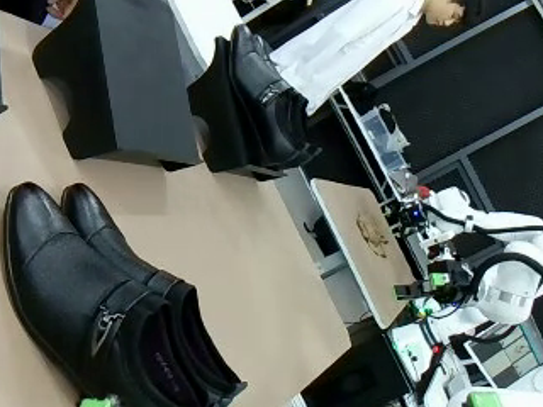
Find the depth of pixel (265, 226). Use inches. 45.9in.
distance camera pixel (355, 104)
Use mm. 4877mm.
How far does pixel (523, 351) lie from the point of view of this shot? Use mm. 3733mm.
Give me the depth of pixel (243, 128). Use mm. 1065mm.
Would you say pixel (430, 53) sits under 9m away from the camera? Yes.
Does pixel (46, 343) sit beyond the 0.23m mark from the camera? Yes.
